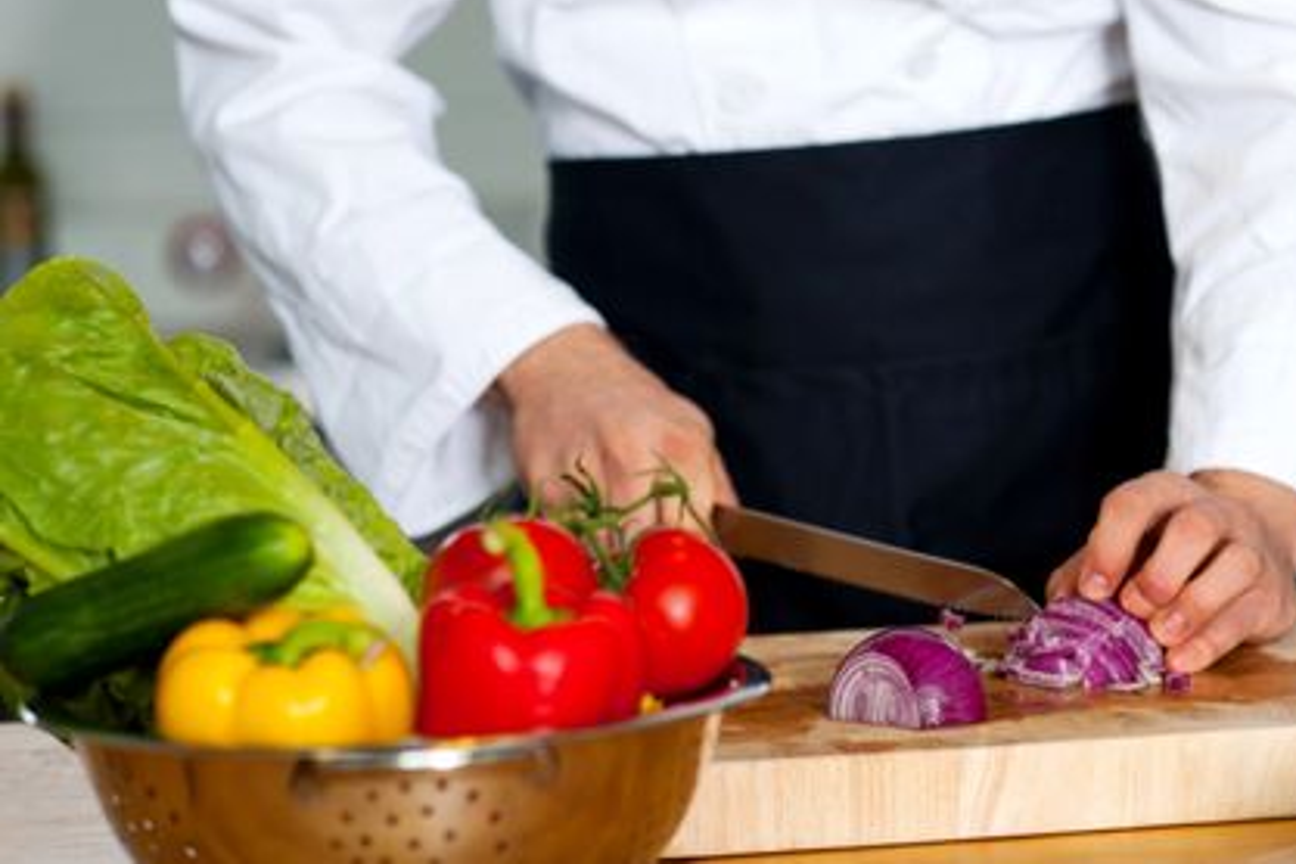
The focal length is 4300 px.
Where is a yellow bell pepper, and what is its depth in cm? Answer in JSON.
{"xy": [284, 682], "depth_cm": 154.1}
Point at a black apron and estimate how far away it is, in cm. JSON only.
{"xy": [896, 330], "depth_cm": 232.2}
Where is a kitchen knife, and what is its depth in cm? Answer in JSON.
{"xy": [868, 564], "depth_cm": 205.7}
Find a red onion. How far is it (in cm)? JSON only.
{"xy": [1086, 651], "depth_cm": 195.6}
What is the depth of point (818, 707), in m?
1.929
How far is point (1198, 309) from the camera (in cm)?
224.9
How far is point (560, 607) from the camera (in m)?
1.575
